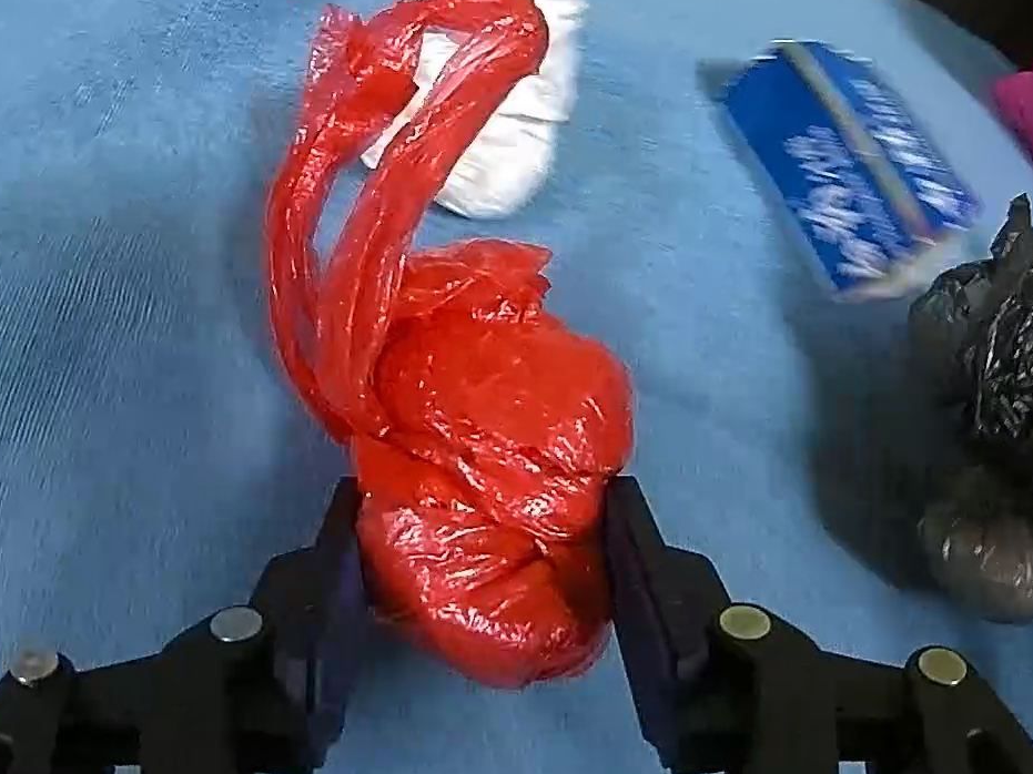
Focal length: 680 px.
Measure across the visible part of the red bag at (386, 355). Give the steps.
Actual size ≈ 5.0 cm
Opposite edges: (290, 378), (554, 317)
Size in pixels = sqrt((554 - 290)^2 + (378 - 317)^2) = 271 px
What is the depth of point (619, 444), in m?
0.114
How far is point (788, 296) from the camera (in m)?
0.201
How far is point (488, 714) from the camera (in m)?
0.120
